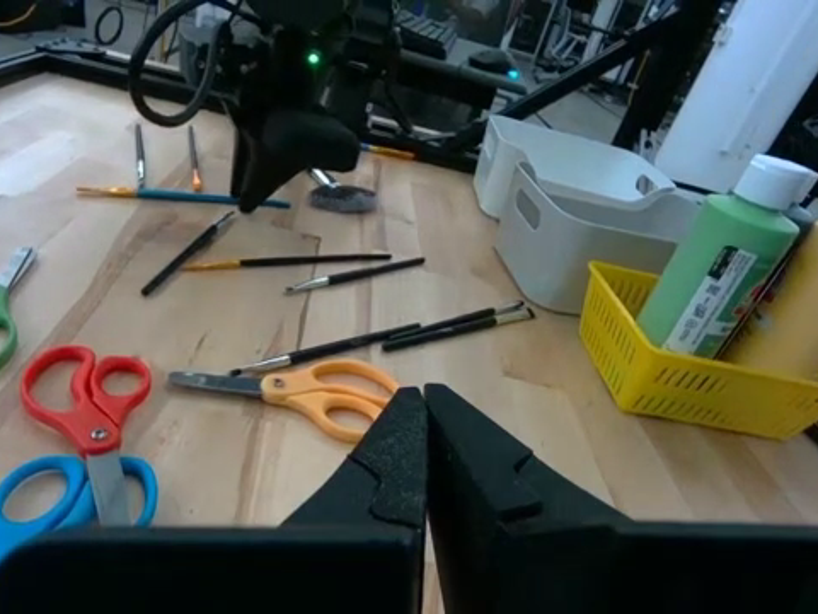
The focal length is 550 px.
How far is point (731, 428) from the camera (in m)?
0.358
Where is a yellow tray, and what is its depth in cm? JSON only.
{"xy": [667, 384], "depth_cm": 33.2}
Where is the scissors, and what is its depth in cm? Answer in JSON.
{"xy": [297, 391], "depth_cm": 29.2}
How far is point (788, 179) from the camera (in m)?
0.291
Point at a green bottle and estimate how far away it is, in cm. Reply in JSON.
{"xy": [743, 232], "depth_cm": 29.7}
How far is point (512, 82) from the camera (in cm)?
107.2
